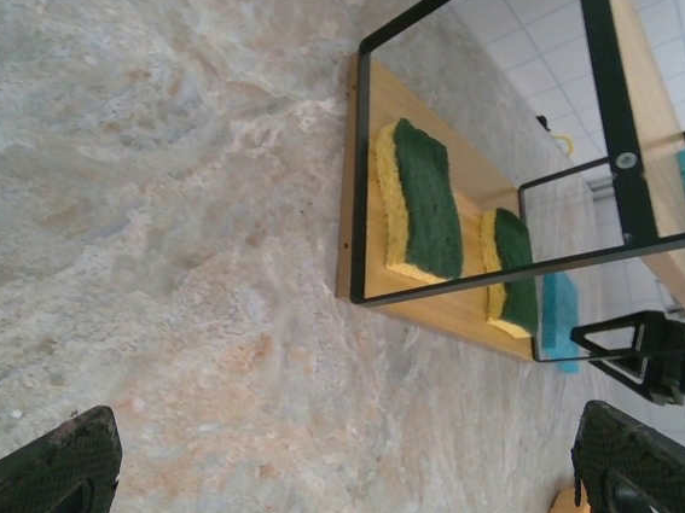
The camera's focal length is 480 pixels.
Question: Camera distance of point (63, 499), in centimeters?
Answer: Roughly 7.6cm.

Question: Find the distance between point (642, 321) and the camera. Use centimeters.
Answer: 45.7cm from the camera.

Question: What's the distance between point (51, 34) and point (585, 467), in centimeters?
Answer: 24.9cm or so.

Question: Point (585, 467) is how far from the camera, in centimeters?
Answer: Point (585, 467) sits about 9.1cm away.

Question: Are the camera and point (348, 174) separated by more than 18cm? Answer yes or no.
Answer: Yes

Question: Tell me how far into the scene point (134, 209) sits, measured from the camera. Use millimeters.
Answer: I'd estimate 216mm.

